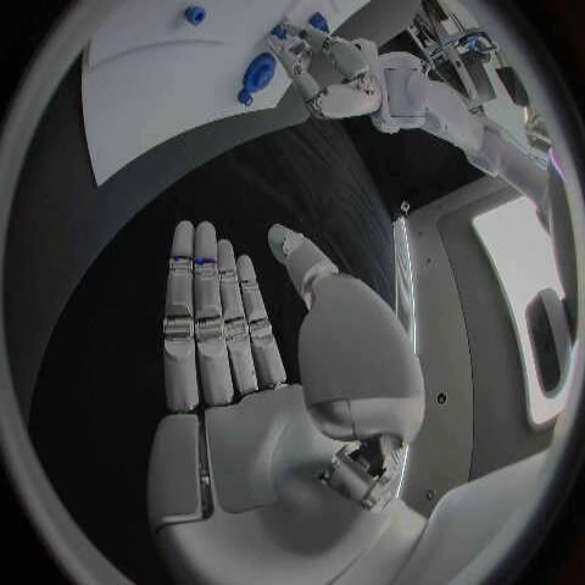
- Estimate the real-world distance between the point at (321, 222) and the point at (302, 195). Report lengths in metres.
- About 0.188 m.
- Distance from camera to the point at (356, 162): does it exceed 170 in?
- No.
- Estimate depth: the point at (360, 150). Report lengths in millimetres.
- About 2181 mm.
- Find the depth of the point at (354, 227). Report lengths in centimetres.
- About 138.1 cm.
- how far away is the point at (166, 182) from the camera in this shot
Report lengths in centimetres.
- About 21.3 cm.
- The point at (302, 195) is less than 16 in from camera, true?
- No.
